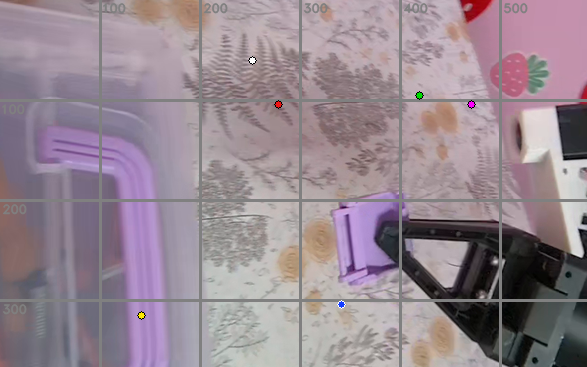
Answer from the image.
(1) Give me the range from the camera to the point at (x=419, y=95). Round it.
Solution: 60 centimetres
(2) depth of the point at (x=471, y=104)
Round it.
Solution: 66 centimetres
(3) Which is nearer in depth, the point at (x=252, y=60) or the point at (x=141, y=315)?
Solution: the point at (x=141, y=315)
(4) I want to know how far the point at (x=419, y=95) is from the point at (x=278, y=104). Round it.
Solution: 23 centimetres
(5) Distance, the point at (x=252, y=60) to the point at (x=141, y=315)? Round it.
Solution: 29 centimetres
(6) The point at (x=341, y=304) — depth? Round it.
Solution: 45 centimetres
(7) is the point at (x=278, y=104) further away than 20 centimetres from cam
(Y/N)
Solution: Y
